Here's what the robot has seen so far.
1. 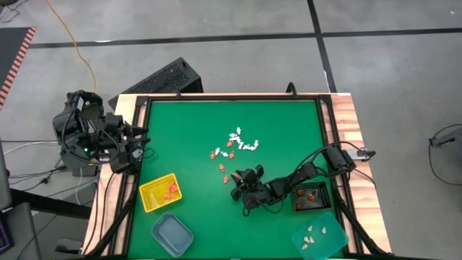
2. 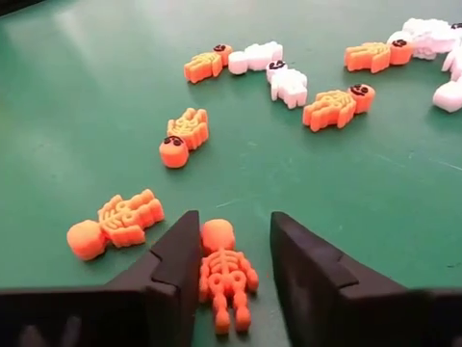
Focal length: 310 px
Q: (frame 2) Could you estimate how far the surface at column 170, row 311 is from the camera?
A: 6.1 centimetres.
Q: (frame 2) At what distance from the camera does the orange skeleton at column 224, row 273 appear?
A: 9.1 centimetres.
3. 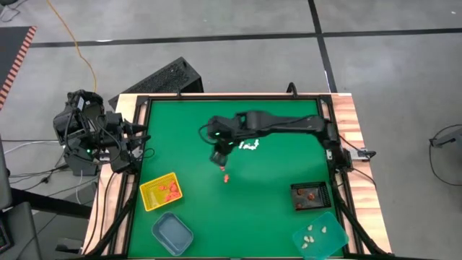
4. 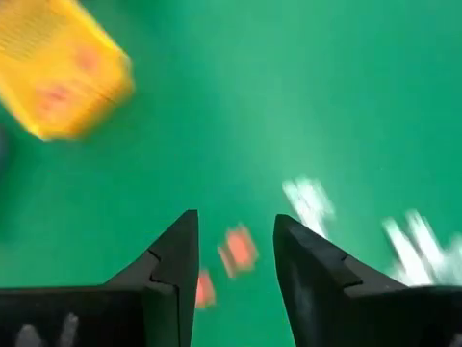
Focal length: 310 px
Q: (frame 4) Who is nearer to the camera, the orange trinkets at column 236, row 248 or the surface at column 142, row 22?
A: The orange trinkets at column 236, row 248.
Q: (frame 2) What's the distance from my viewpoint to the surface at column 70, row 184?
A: 12.9 centimetres.
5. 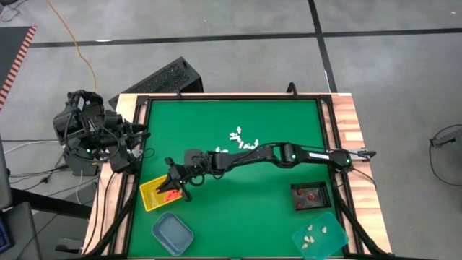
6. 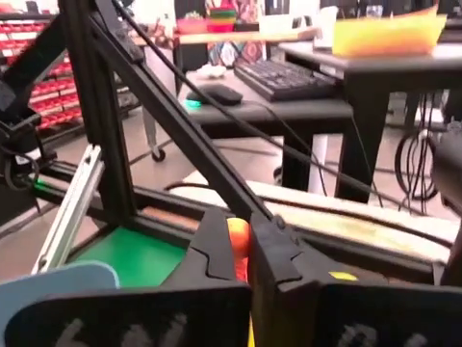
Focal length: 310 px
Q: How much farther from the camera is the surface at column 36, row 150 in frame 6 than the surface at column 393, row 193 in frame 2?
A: 36.7 centimetres.
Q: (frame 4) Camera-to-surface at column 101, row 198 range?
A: 33.0 centimetres.
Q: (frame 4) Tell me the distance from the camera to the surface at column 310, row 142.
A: 32.1 centimetres.
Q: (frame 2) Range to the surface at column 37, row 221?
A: 12.1 centimetres.
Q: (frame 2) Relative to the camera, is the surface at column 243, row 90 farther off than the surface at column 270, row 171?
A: Yes.
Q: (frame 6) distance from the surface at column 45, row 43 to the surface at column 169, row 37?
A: 169.6 centimetres.
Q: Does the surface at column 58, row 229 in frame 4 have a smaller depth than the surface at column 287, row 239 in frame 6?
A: No.
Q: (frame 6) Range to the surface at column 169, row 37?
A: 193.8 centimetres.
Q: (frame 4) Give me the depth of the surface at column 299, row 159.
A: 31.9 centimetres.
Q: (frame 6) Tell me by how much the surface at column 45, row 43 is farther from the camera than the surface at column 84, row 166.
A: 6.4 centimetres.
